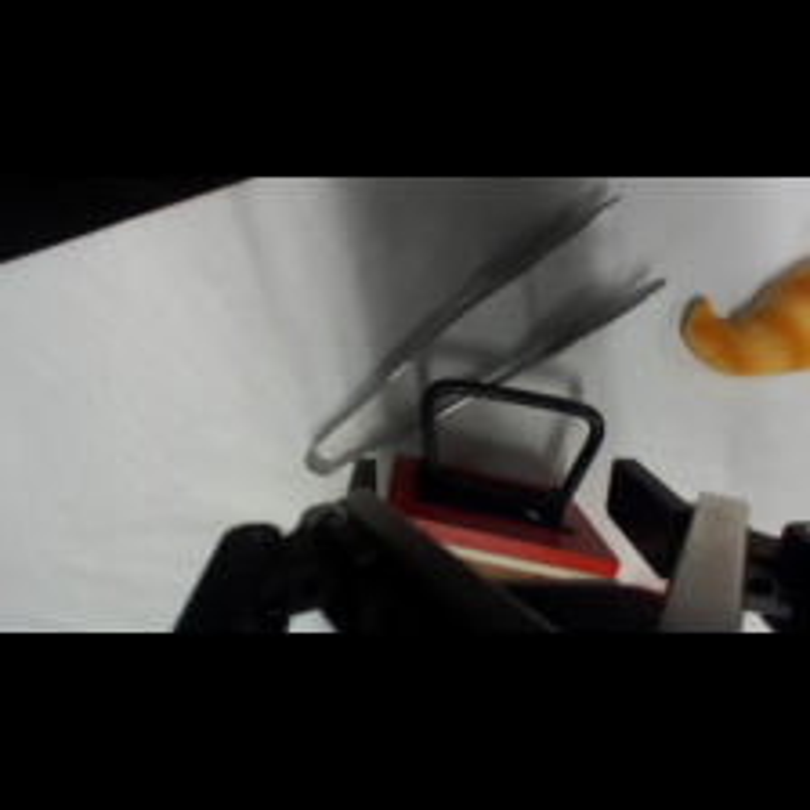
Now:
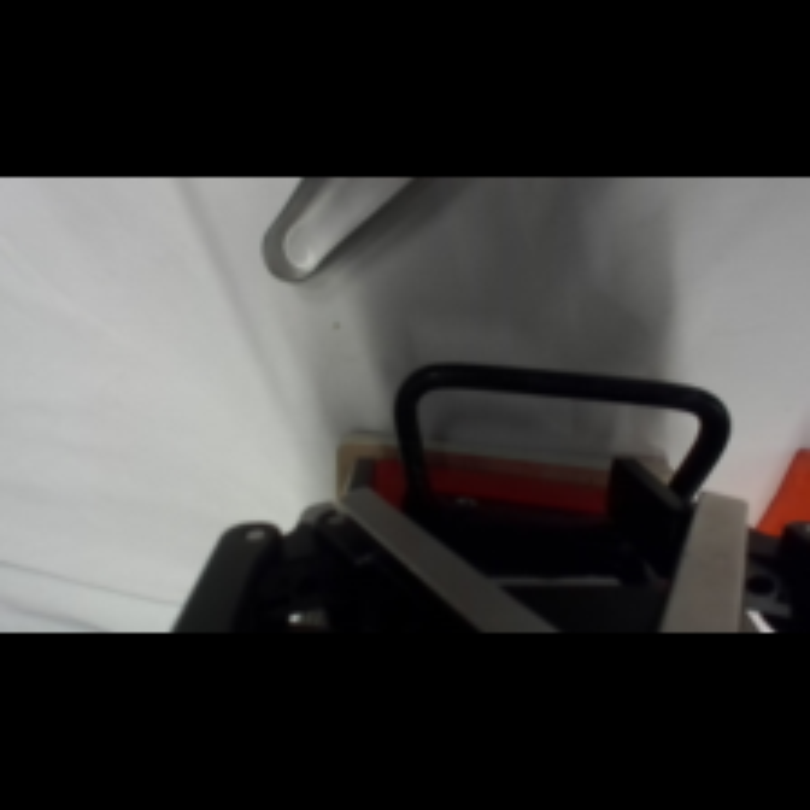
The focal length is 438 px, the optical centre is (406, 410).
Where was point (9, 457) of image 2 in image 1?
[116, 571]
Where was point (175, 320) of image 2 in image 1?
[248, 498]
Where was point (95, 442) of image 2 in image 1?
[180, 566]
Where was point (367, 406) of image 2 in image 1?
hidden
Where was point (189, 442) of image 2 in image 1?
hidden
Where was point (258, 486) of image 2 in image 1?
hidden
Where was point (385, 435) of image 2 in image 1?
hidden
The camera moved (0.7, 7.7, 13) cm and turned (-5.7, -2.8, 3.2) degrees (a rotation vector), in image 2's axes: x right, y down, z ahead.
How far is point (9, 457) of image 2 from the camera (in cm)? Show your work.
Same point in image 1: (116, 571)
Lens distortion: small
Without the rotation = (116, 571) rotated by (5.7, 2.8, -3.2) degrees = (162, 533)
Shift in x = 162 - 9 = 153 px
Pixels from centre = 162 - 406 = -244 px
Depth = (focal length * move right - pixels from centre * move ahead) / shift = (438 * 0.7 - (-244) * 13) / 153 = (306.6 - (-3172)) / 153 = 3478.6 / 153 = 22.7 cm
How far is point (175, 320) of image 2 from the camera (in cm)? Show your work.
Same point in image 1: (248, 498)
Lens distortion: small
Without the rotation = (248, 498) rotated by (5.7, 2.8, -3.2) degrees = (278, 460)
Shift in y = 460 - 320 = 140 px
Pixels from centre = 460 - 410 = 50 px
Depth = (focal length * move down - pixels from centre * move ahead) / shift = (438 * 7.7 - 50 * 13) / 140 = (3372.6 - 650) / 140 = 2722.6 / 140 = 19.4 cm
